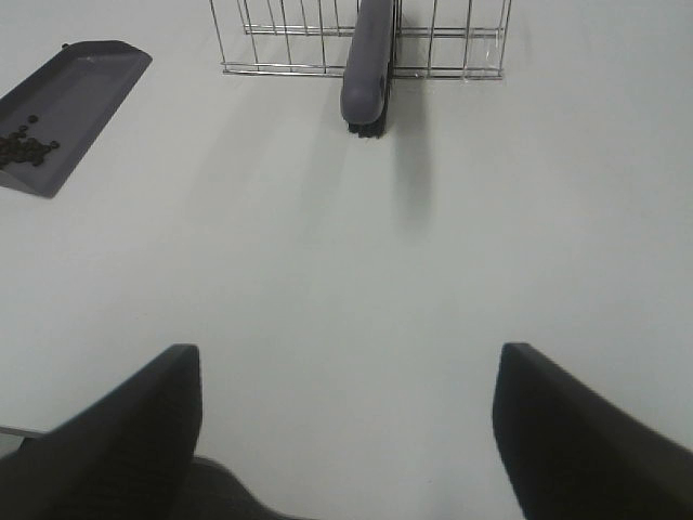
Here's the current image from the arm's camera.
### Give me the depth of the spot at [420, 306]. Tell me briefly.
Looking through the camera, the spot at [420, 306] is about 39.5 centimeters away.

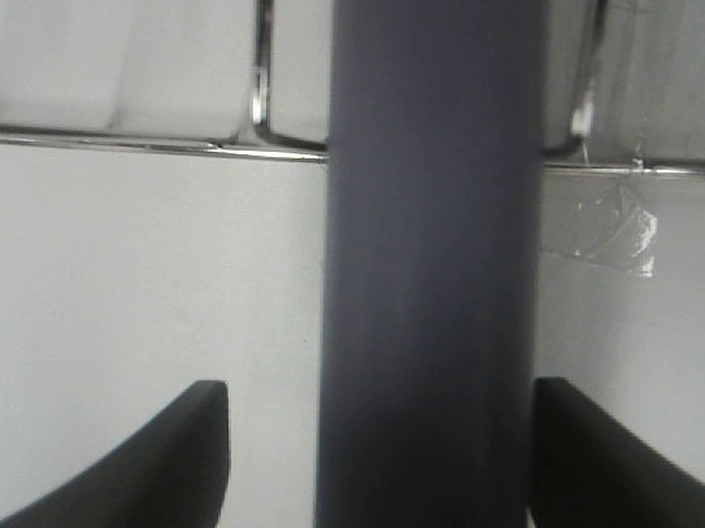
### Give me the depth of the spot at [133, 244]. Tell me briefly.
Looking through the camera, the spot at [133, 244] is about 20.1 centimeters away.

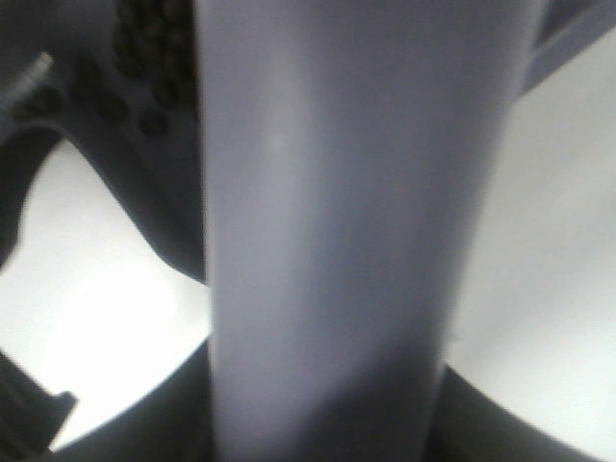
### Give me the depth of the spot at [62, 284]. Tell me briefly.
Looking through the camera, the spot at [62, 284] is about 20.2 centimeters away.

